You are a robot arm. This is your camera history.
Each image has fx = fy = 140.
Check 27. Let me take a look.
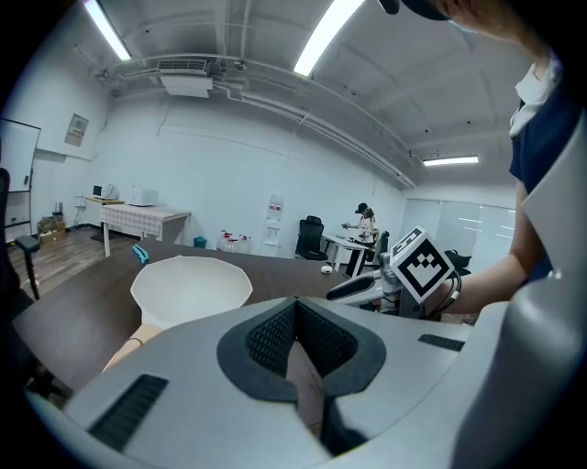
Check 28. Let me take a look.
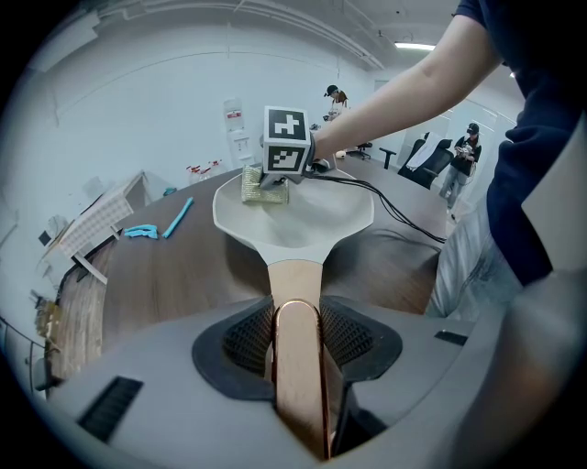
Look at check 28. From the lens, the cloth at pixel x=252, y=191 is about thirty-two centimetres away.
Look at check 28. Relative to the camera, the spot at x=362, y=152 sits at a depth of three hundred eighty-nine centimetres.
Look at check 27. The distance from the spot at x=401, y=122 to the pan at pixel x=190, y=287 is four hundred eighty-five centimetres.
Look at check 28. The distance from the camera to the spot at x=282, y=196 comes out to thirty-five centimetres.
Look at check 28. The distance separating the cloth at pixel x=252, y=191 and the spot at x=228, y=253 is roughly fifteen centimetres.
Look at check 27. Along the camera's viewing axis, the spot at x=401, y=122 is two hundred fifty centimetres out.
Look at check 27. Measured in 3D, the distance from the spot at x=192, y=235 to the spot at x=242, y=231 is ninety-seven centimetres.
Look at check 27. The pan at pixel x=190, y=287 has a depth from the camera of thirty-seven centimetres.
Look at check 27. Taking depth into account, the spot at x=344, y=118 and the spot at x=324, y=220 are two hundred fifty-two centimetres apart.
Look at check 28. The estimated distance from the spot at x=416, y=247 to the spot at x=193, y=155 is two hundred sixty-one centimetres.
